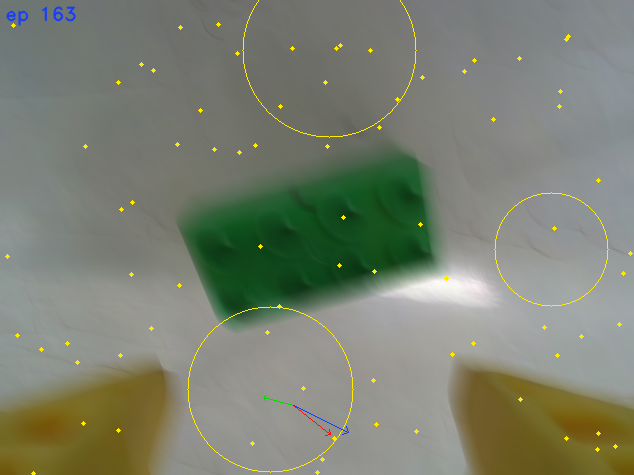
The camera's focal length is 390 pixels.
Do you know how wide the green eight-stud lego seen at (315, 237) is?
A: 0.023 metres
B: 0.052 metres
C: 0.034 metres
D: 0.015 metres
C
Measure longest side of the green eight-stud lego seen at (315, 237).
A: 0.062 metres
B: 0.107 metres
A
